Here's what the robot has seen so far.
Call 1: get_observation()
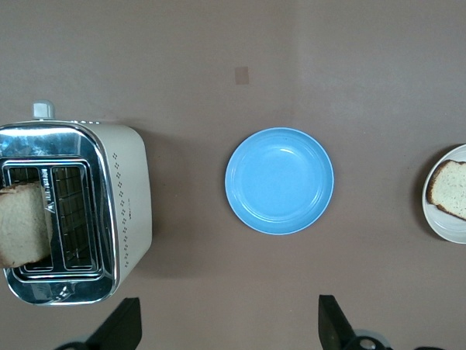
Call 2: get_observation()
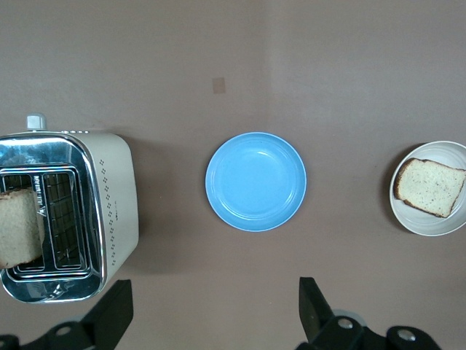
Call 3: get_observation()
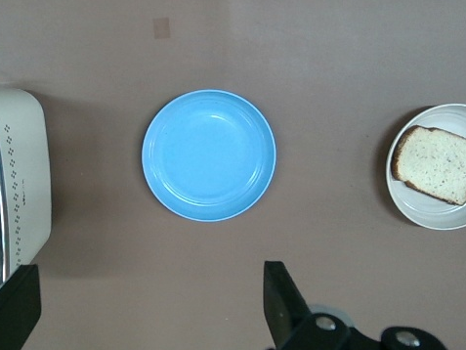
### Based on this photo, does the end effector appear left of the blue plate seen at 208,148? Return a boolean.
true

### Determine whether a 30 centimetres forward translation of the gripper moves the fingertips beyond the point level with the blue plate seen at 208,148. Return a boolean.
false

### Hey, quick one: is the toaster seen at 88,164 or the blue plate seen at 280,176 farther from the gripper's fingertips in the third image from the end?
blue plate

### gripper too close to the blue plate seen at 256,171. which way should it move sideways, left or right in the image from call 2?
left

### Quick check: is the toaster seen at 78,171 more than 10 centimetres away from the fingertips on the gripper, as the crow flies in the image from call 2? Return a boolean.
true

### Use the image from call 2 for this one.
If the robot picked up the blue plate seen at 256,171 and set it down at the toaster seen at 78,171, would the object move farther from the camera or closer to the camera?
closer

